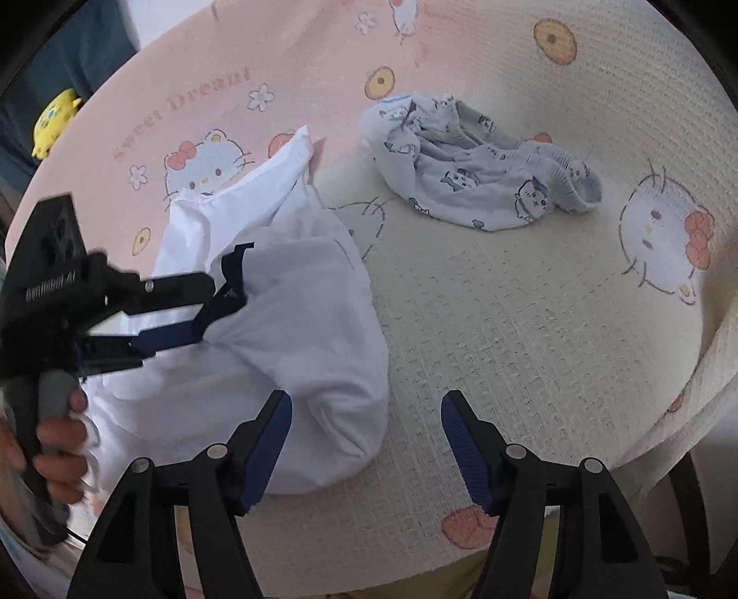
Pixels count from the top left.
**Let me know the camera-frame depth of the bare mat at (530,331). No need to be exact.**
It's 0.14 meters away.

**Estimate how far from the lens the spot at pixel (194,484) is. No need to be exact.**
Approximately 0.06 meters.

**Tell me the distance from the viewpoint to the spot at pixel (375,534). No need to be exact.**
0.11 meters from the camera.

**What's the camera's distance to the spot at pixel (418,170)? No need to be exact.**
It's about 0.24 meters away.

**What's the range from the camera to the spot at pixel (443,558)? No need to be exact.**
It's about 0.10 meters away.

